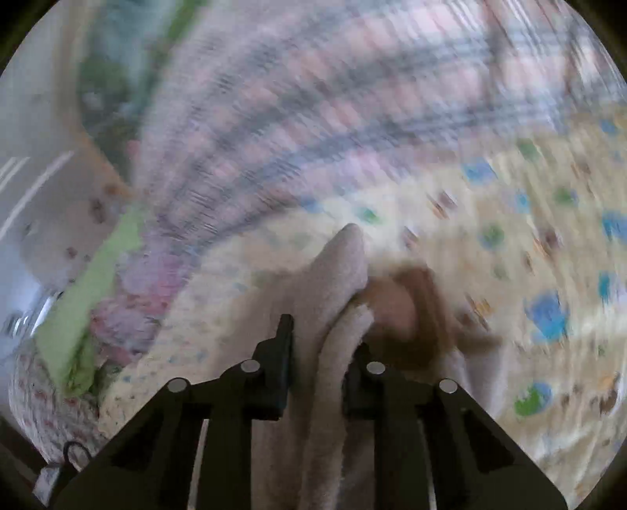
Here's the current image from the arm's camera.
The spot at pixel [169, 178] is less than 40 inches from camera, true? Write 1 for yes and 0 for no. 1
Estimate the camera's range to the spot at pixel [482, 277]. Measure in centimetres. 15
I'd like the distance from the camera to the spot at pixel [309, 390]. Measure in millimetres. 94
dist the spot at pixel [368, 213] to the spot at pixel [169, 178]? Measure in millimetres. 458
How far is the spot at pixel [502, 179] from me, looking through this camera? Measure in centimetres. 18
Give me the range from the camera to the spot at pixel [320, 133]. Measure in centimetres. 29
